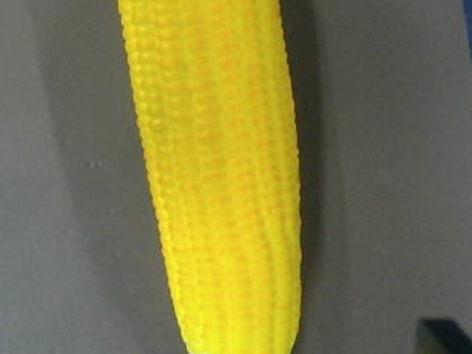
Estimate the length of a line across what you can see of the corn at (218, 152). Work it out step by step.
Real size ≈ 4.5 cm
Endpoints: (146, 162), (295, 142)
Apparent size = √((295 − 146)² + (162 − 142)²) = 150 px
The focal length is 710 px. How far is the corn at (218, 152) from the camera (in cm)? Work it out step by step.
Depth = focal length × real size / apparent size = 710 × 4.5 / 150 = 21.3 cm
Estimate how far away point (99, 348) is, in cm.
24.7
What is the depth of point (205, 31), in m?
0.199
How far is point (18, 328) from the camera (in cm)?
24.6
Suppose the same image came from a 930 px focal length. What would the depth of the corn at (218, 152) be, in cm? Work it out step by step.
Depth = focal length × real size / apparent size = 930 × 4.5 / 150 = 27.9 cm
